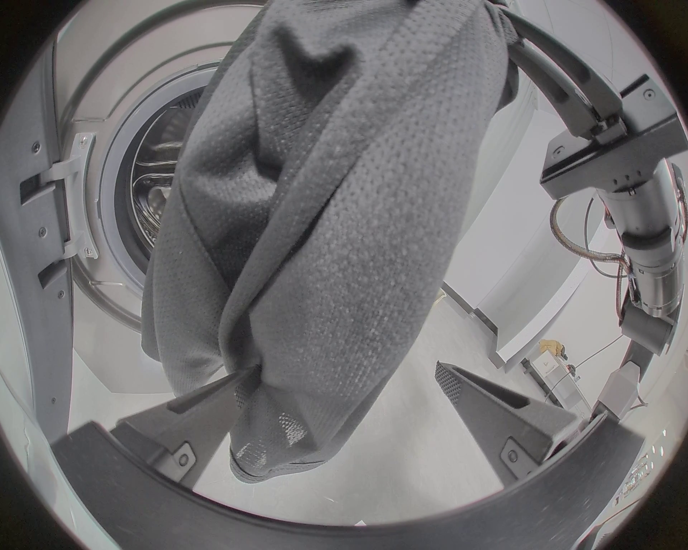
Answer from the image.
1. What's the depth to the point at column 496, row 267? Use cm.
Approximately 183 centimetres.
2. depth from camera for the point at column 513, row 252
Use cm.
Looks like 169 centimetres.
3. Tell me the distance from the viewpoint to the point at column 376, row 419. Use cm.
The depth is 53 centimetres.
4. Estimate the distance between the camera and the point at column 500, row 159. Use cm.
Somewhere near 141 centimetres.
